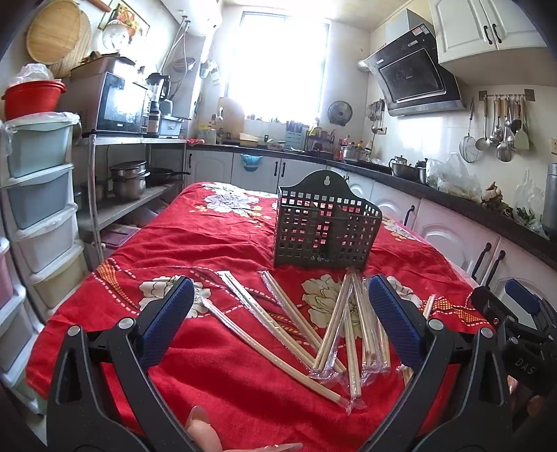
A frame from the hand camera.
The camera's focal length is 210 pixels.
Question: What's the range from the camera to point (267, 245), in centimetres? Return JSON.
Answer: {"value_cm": 42.3}

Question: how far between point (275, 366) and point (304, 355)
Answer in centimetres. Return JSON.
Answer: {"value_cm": 3.4}

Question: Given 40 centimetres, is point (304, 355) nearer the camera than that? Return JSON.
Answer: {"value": true}

